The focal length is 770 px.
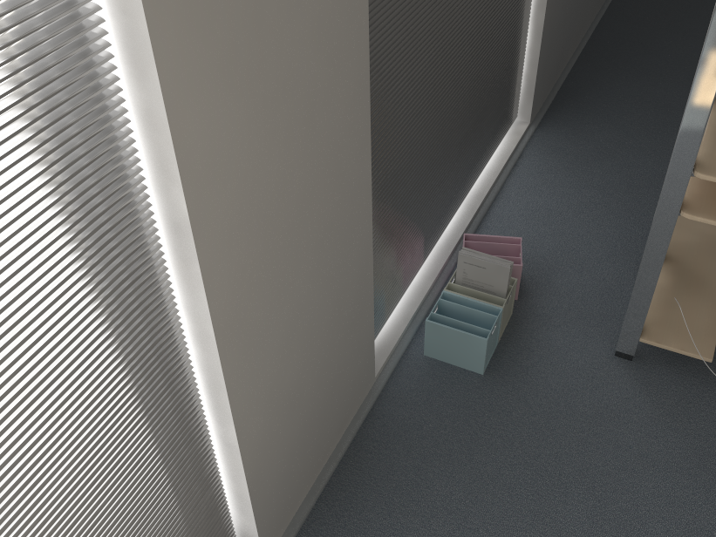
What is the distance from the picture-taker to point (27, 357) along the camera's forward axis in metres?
1.29

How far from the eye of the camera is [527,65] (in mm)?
4024

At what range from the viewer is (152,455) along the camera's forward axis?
171 centimetres

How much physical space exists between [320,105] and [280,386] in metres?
0.76

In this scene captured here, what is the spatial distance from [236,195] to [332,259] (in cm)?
61

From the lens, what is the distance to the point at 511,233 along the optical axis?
3.59 m

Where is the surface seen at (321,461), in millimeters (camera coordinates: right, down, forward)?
(-122, 647, 2592)

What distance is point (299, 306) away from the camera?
2072mm

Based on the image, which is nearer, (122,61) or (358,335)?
(122,61)

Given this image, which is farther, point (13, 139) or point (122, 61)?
point (122, 61)

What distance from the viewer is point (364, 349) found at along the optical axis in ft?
8.80

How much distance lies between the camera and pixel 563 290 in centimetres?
329

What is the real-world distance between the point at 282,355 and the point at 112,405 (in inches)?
23.5

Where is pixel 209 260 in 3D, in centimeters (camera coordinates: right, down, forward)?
(-30, -2, 159)

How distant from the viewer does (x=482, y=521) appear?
2.49m

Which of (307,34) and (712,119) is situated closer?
(307,34)

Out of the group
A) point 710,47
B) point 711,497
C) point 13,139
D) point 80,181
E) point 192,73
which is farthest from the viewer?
point 711,497

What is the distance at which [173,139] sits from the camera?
1375 millimetres

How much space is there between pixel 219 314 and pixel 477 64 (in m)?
1.97

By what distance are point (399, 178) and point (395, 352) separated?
27.8 inches

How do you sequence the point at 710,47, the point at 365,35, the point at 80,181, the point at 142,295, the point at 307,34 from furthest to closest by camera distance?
the point at 710,47 → the point at 365,35 → the point at 307,34 → the point at 142,295 → the point at 80,181

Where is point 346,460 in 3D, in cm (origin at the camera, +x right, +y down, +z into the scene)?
(-4, 67, 268)

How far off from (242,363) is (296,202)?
0.41 metres
